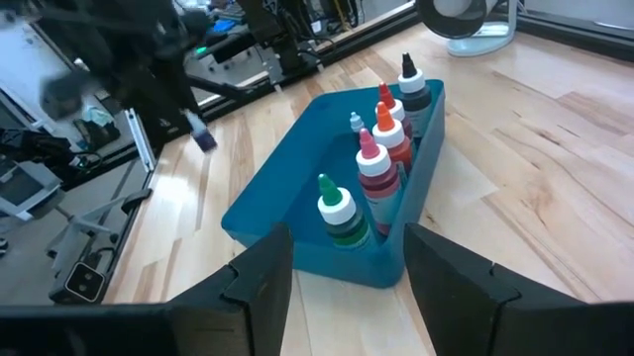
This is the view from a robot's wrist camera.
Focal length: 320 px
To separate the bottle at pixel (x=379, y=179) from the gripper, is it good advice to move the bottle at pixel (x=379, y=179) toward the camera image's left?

No.

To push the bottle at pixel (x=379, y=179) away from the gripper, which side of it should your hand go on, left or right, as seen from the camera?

Left.

